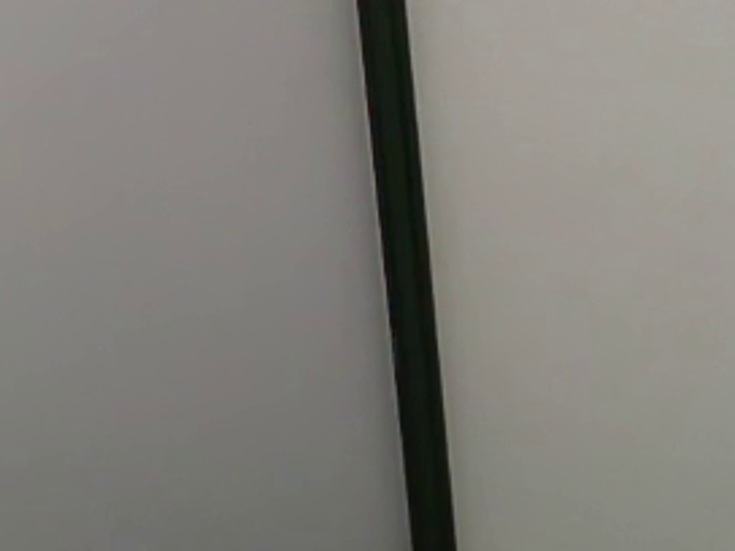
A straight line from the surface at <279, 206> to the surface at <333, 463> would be 8.8 inches long.
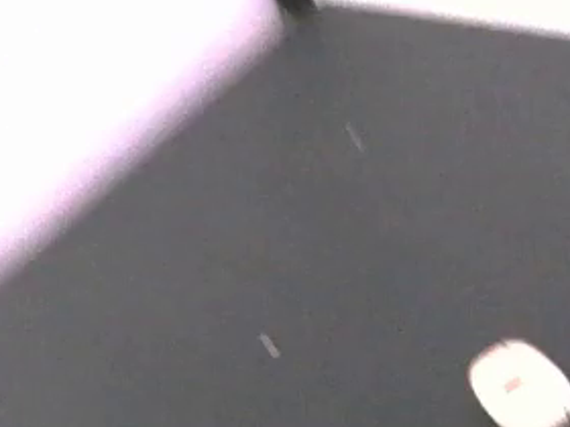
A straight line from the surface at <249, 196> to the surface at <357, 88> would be 6.2 inches long.
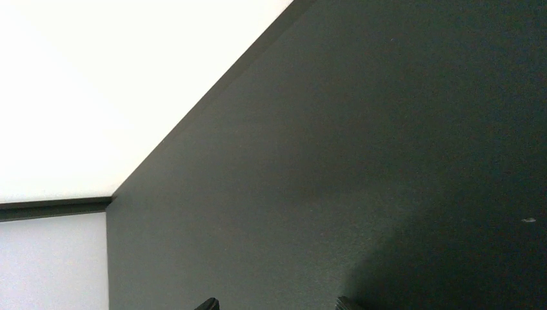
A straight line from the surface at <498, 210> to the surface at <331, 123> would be 2.6 inches long.
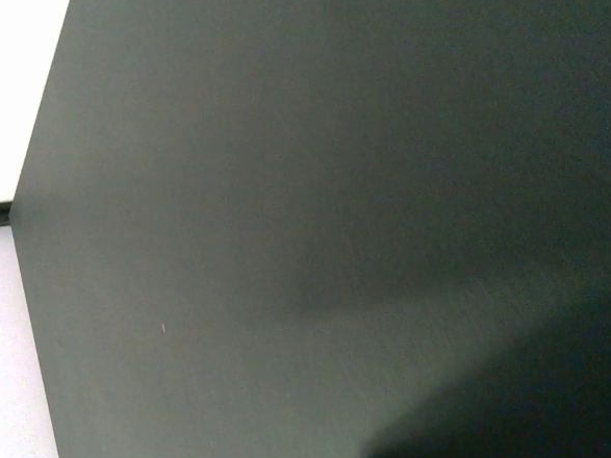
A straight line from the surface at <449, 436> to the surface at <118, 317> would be 8.2 inches long.
